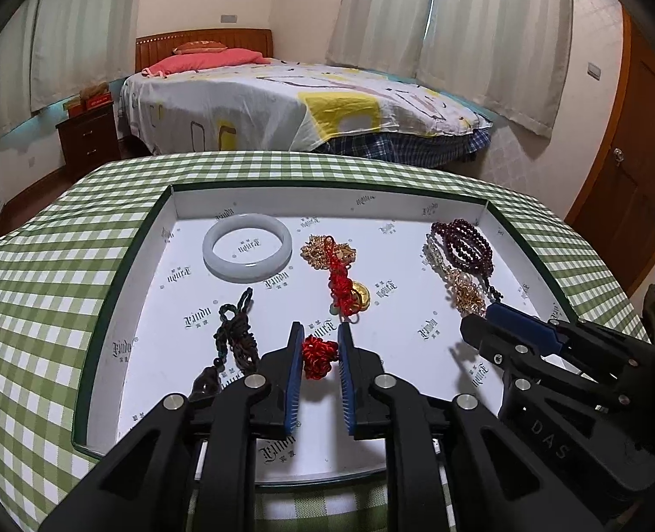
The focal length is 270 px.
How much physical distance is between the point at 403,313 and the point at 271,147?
0.391 meters

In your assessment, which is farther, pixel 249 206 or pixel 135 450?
pixel 249 206

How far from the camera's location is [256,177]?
0.319m

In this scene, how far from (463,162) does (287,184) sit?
5.393ft

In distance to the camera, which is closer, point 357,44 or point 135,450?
point 135,450

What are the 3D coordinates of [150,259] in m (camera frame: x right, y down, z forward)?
(-0.127, -0.004, 0.160)

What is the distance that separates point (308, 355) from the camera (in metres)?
0.109

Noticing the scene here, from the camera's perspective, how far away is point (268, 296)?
0.167 m

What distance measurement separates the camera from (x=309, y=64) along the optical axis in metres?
1.712

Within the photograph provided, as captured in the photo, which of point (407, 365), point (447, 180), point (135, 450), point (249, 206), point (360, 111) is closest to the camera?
point (135, 450)

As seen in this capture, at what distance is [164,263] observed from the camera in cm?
17.4

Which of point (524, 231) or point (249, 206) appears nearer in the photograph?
point (249, 206)

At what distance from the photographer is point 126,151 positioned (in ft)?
4.658

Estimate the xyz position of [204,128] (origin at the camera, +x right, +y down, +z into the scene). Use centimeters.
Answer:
(-32.5, -36.6, 58.0)

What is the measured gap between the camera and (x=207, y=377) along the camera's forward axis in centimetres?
11.3

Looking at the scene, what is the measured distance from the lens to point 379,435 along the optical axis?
0.215 feet

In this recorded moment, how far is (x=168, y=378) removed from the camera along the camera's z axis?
0.382 ft

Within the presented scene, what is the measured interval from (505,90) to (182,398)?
1758 mm

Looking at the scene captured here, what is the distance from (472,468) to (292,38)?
2811 mm

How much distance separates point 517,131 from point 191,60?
2.143m

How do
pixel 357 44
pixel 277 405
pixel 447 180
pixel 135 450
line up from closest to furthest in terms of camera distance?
1. pixel 135 450
2. pixel 277 405
3. pixel 447 180
4. pixel 357 44

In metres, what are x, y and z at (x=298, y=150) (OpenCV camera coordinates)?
(-0.047, -0.191, 0.409)

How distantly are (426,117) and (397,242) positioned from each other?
0.677 m
